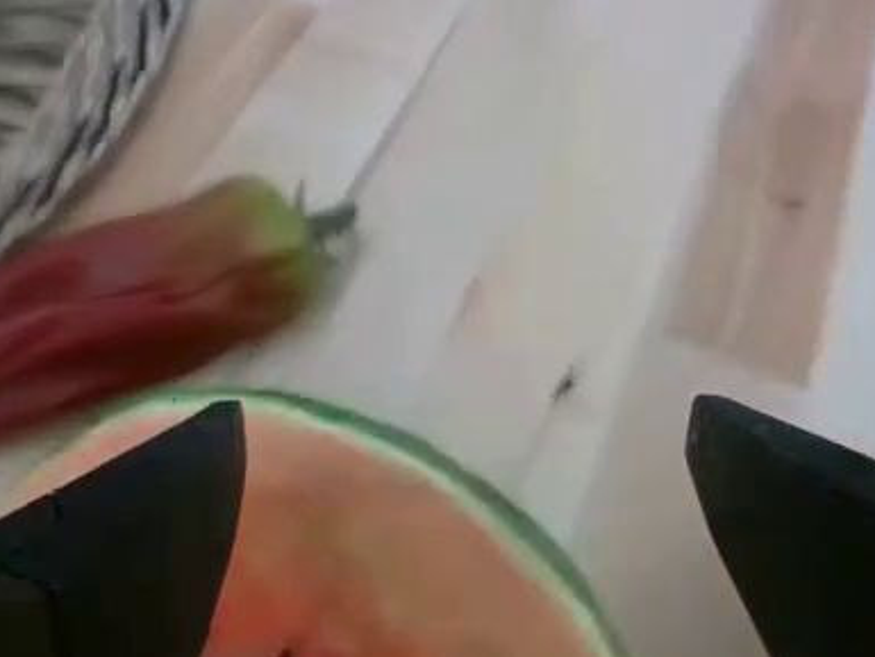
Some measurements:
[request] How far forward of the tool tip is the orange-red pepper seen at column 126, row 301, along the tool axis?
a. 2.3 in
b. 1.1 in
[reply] a
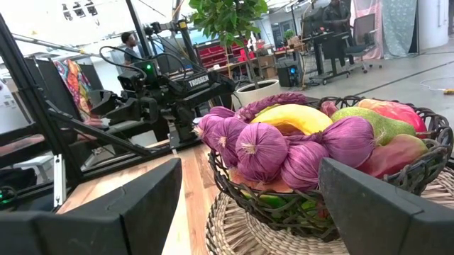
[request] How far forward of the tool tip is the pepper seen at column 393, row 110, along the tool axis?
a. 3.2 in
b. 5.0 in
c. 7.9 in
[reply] c
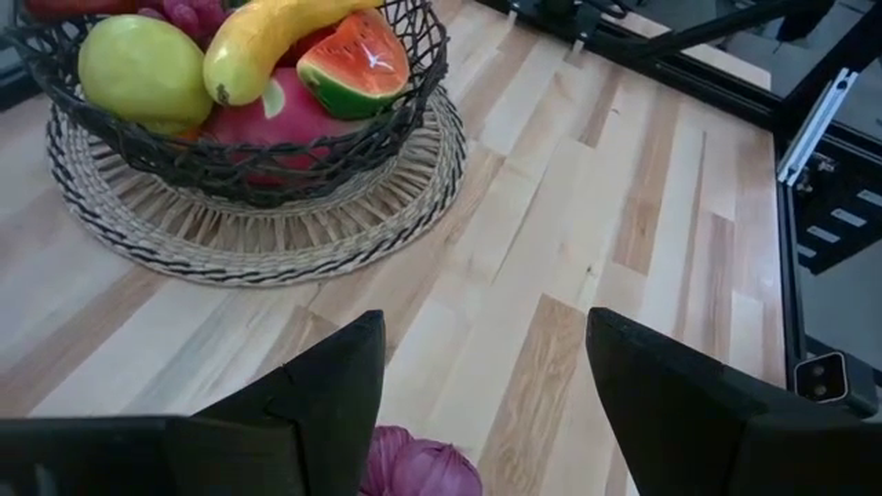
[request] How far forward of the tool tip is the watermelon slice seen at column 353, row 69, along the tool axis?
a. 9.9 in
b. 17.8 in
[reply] a
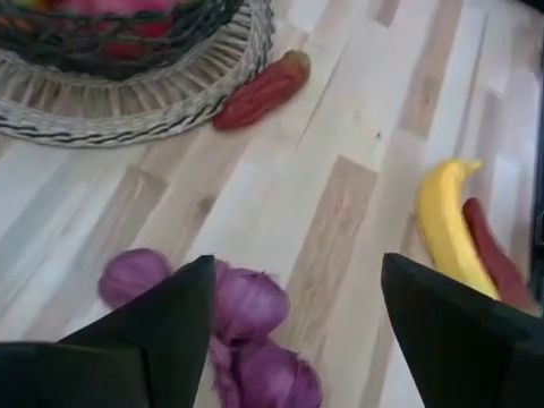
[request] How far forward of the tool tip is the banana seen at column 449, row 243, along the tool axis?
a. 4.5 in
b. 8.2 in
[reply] b
